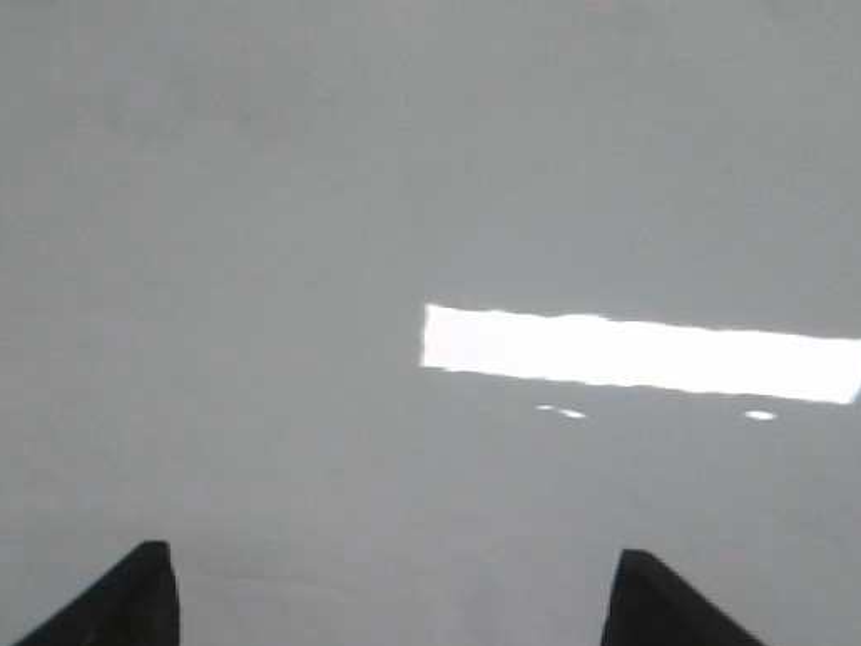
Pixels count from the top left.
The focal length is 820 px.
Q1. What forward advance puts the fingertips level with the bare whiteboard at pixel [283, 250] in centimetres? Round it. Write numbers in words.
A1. Ten centimetres

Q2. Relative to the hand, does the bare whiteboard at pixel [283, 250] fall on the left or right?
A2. Left

